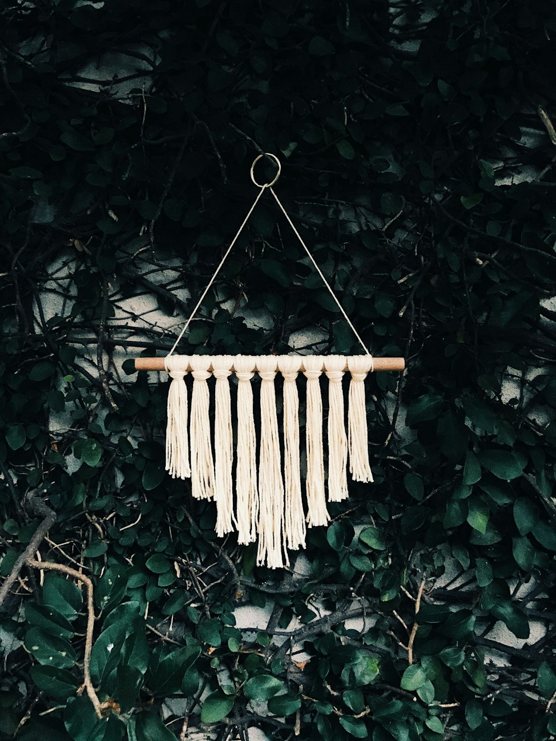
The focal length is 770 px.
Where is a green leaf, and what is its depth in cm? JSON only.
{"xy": [50, 649], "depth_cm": 85.1}
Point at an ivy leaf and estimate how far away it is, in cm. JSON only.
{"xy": [54, 681], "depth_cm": 83.7}
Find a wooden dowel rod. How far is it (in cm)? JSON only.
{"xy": [375, 360], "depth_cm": 87.9}
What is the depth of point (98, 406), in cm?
99.9
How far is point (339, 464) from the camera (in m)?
0.89
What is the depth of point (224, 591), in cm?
98.5
